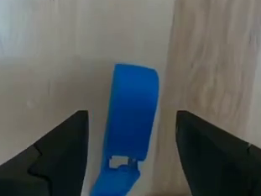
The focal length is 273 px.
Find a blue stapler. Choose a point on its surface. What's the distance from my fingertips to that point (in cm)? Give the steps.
Where the fingertips would meet: at (134, 122), depth ≈ 11.0 cm
Blue stapler: at (126, 131), depth ≈ 11.1 cm
Ahead = object depth − fingertip depth = 11.1 − 11.0 = 0.1 cm
Right of the fingertips ≈ -0.3 cm
Down from the fingertips ≈ 0.4 cm
Straight-line distance = √(ahead² + right² + down²) = √(0.1² + (-0.3)² + 0.4²) = 0.5 cm
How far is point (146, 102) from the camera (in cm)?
11.1
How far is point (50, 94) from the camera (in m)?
0.122
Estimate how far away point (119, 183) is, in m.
0.124
